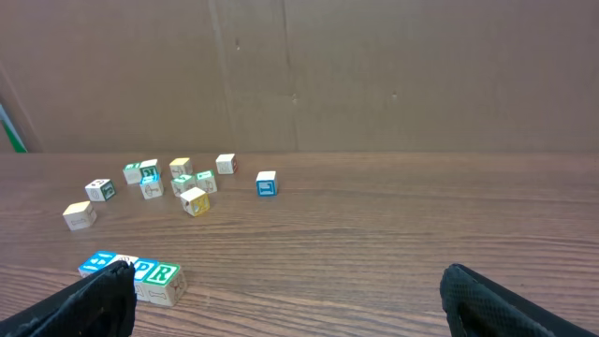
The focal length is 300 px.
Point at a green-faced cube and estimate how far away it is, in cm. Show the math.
Location: (165, 284)
Endpoints: (151, 300), (181, 268)
Size in pixels = sqrt((181 - 151)^2 + (300 - 268)^2) = 44 px
Actual size ≈ 4.5 cm
Distance from the camera = focal length * actual size / size in pixels = 300 * 4.5 / 44 = 30.7 cm
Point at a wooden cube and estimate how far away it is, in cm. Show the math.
Location: (194, 197)
Endpoints: (190, 189), (201, 213)
Size in pixels = sqrt((201 - 190)^2 + (213 - 189)^2) = 26 px
Actual size ≈ 4.1 cm
Distance from the camera = focal length * actual size / size in pixels = 300 * 4.1 / 26 = 47.3 cm
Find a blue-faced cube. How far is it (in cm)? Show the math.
Location: (267, 176)
Endpoints: (267, 171), (267, 196)
Size in pixels = 196 - 171 = 25 px
Actual size ≈ 4.0 cm
Distance from the camera = focal length * actual size / size in pixels = 300 * 4.0 / 25 = 48.0 cm
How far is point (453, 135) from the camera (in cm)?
56.7
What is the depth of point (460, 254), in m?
0.34
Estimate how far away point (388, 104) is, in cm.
56.9
